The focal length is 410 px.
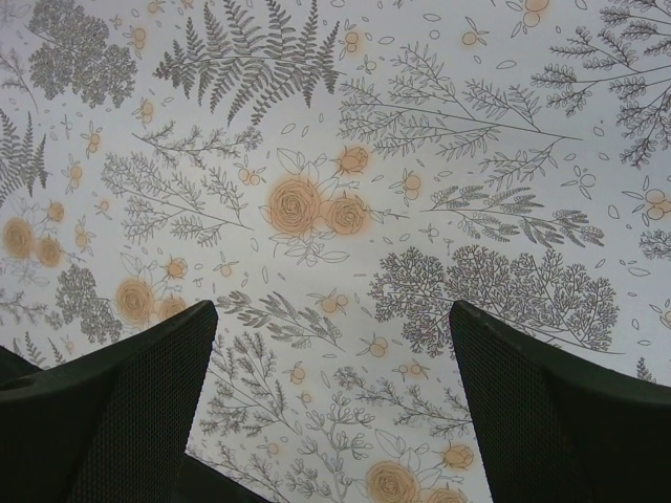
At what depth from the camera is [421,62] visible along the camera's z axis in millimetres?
271

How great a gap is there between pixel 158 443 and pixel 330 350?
0.211 meters

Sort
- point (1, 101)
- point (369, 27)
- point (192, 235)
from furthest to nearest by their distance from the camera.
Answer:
point (1, 101)
point (192, 235)
point (369, 27)

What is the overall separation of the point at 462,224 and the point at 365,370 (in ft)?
0.410

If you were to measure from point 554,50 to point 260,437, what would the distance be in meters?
0.345

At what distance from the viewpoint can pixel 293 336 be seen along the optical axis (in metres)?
0.316

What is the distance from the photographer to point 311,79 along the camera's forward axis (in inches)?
11.59

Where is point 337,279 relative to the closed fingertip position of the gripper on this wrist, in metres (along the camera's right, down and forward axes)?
(0.002, -0.002, 0.153)

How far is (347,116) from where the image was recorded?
0.289 metres

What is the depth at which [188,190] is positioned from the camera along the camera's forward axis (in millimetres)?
333

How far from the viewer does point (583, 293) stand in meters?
0.255

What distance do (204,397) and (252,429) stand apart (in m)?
0.049

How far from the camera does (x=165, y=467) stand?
10.6 centimetres

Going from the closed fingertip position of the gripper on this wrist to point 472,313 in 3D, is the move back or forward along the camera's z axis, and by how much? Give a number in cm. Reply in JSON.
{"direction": "back", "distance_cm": 2.0}

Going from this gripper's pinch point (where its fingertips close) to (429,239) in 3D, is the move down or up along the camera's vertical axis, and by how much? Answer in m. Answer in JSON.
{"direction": "up", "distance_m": 0.030}

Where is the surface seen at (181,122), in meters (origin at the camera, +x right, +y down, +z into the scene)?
(-0.124, -0.108, 0.329)

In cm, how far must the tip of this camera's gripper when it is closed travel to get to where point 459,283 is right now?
15.3

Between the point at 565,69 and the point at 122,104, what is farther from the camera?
the point at 122,104

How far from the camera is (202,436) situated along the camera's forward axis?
34.9 centimetres

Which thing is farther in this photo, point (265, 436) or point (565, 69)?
point (265, 436)

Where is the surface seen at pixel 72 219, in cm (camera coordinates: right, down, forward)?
(-23.9, -3.3, 37.1)

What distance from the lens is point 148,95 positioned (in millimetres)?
336

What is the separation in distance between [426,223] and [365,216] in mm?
43

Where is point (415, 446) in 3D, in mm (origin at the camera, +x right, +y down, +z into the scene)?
(57, 138, 295)

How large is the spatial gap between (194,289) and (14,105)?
0.253 m

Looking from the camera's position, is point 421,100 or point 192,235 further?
point 192,235

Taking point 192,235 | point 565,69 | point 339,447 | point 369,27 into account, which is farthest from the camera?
point 192,235
